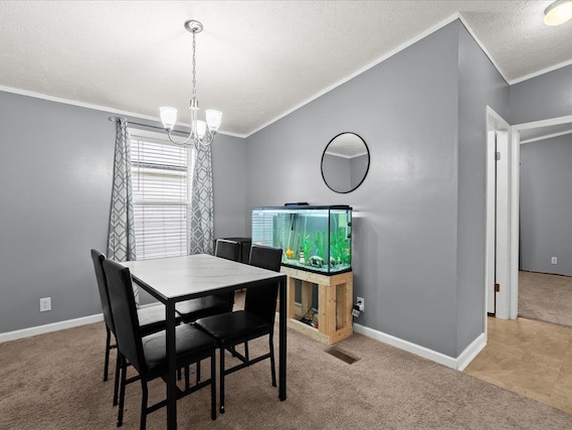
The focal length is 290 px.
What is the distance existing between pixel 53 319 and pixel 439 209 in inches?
151

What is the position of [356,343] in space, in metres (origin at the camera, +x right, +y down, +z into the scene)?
(0.63, 1.14, 2.53)

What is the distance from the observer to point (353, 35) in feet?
7.09

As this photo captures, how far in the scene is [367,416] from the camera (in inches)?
64.8

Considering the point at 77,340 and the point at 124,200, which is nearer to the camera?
the point at 77,340

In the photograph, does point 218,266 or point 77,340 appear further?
point 77,340

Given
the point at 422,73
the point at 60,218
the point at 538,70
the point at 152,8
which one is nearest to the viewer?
the point at 152,8

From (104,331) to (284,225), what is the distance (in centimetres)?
213

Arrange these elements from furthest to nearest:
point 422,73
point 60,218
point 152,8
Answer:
point 60,218
point 422,73
point 152,8

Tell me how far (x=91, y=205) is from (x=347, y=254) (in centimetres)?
283

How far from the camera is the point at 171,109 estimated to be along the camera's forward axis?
205cm

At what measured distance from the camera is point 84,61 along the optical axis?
2.47m

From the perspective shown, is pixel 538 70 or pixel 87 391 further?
pixel 538 70

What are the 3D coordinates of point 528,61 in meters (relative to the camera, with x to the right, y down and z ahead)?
(2.17, -1.37, 2.50)

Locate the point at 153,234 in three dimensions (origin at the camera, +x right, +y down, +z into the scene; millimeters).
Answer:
(-1697, 245, 3770)

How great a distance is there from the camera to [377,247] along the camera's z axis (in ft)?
8.39

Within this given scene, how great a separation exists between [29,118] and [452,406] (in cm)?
432

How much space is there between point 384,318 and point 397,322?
0.13 m

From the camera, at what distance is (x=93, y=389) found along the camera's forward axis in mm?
1990

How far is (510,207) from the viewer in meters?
2.91

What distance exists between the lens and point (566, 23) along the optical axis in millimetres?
2007

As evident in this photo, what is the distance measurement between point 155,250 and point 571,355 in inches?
170

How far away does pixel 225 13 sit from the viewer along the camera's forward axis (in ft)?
6.27
